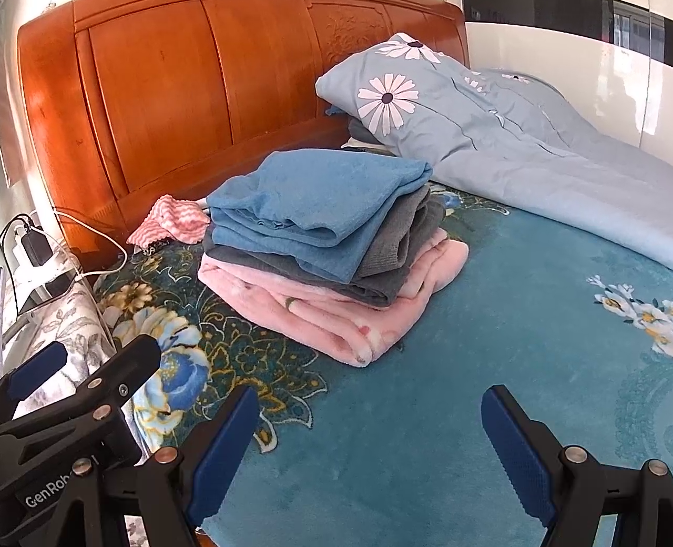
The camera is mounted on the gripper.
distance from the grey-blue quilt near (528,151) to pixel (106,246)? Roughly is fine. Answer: Close to 98cm.
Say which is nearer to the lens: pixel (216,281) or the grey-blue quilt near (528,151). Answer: The closer one is pixel (216,281).
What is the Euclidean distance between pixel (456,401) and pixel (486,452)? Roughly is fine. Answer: 6cm or so.
